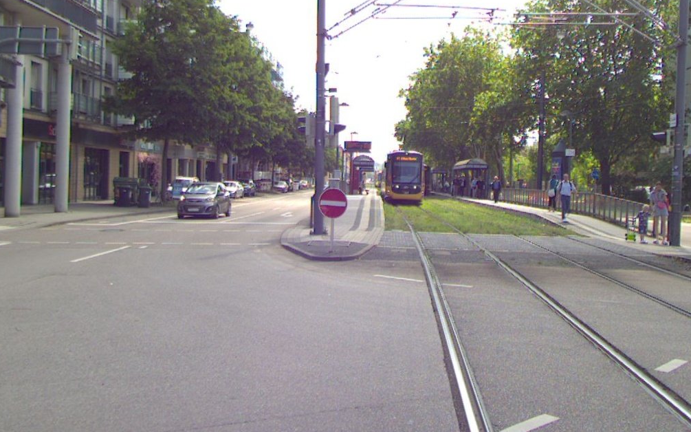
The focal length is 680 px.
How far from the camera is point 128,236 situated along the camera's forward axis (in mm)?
17564

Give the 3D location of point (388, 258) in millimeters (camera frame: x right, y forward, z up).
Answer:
(821, 12895, -765)

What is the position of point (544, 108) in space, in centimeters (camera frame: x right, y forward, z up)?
(1890, 6380, 981)

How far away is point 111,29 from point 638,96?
40.4 meters

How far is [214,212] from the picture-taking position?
27.5 meters

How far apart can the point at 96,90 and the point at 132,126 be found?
3.29 metres

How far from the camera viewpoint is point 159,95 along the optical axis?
117ft

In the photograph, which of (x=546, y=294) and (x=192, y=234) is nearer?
(x=546, y=294)

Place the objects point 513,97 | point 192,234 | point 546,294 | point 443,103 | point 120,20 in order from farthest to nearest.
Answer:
point 443,103
point 513,97
point 120,20
point 192,234
point 546,294

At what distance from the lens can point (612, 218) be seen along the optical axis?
1002 inches

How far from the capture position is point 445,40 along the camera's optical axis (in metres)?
70.2

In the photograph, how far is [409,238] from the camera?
679 inches

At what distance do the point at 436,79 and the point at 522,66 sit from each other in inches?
520

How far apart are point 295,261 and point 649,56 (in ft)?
164

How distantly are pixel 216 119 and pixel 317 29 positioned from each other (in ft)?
62.2

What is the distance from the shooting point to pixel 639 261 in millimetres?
13674

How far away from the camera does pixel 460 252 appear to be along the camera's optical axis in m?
14.4

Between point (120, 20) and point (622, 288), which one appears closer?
point (622, 288)

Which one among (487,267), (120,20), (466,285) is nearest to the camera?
(466,285)

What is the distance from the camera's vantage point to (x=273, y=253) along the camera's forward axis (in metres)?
13.8

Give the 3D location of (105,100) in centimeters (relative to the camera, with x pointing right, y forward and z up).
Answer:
(-1296, 3634, 605)

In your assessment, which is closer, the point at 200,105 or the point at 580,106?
the point at 200,105

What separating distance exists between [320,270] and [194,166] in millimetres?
54099
